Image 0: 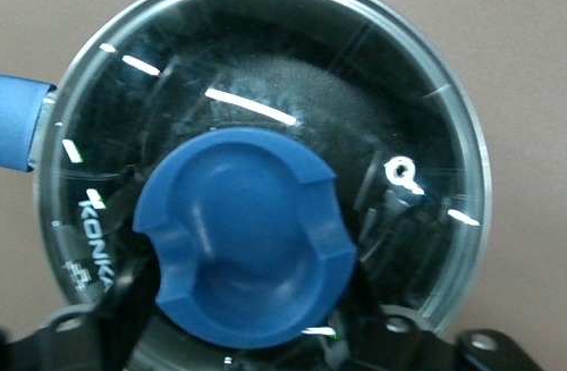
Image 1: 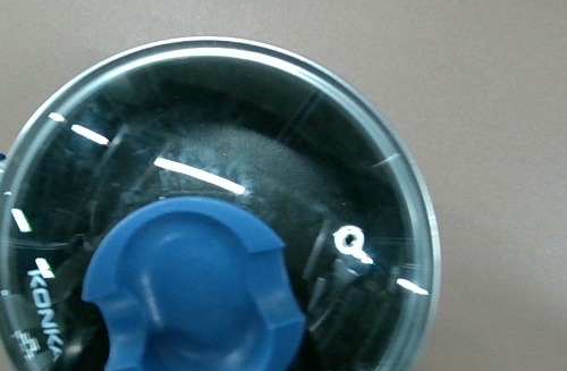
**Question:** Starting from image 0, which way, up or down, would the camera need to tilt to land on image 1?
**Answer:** Up.

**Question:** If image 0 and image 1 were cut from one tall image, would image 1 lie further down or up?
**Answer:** Up.

